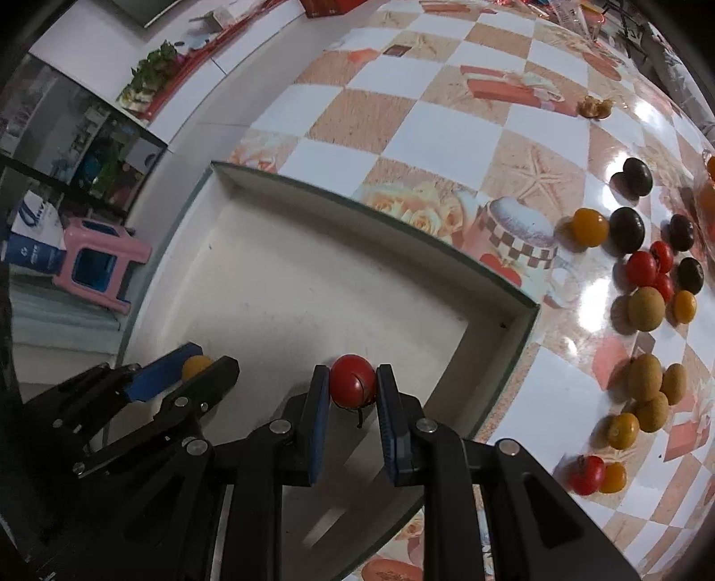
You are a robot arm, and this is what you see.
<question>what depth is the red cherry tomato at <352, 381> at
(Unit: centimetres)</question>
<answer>10.9 centimeters.</answer>
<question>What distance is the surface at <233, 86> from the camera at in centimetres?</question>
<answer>112.5 centimeters.</answer>
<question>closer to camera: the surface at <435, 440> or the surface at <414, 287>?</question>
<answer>The surface at <435, 440>.</answer>
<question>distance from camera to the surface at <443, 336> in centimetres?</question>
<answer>13.0 centimeters.</answer>
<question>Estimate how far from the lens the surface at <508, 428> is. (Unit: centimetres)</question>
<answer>11.5 centimeters.</answer>
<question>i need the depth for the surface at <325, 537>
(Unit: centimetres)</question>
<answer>12.4 centimeters.</answer>
